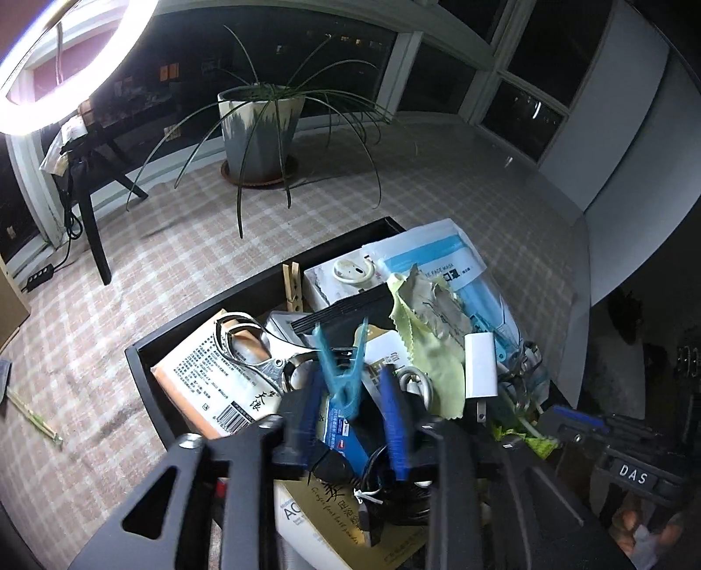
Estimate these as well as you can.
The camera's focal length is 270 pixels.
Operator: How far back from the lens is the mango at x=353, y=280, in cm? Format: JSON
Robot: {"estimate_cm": null}
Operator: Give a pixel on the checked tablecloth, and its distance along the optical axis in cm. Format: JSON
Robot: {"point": [184, 245], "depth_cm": 34.9}
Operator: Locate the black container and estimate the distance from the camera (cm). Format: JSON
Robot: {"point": [197, 316], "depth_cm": 25.1}
